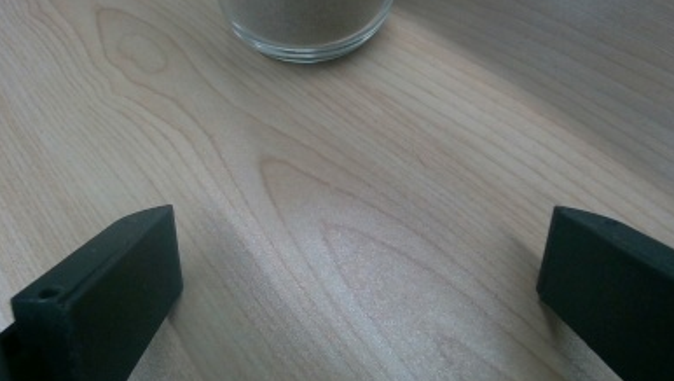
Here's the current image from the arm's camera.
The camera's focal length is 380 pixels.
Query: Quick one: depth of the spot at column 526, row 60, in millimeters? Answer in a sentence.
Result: Seen from the camera, the spot at column 526, row 60 lies at a depth of 131 mm.
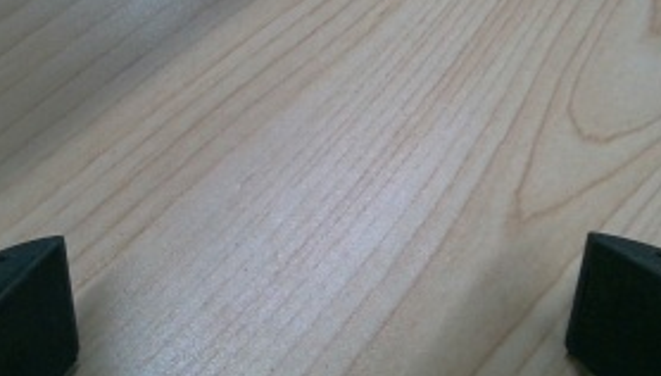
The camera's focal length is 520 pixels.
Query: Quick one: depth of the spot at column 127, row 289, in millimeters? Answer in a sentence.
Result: Seen from the camera, the spot at column 127, row 289 lies at a depth of 124 mm.
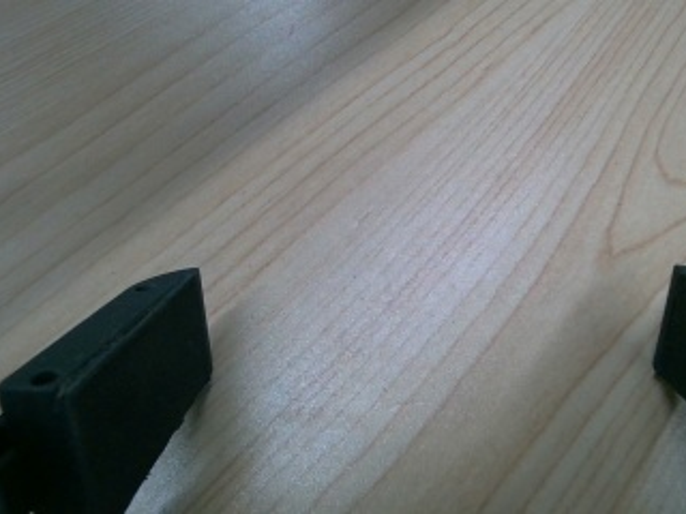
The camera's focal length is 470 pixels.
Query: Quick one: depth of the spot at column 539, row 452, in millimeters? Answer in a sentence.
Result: Seen from the camera, the spot at column 539, row 452 lies at a depth of 109 mm.
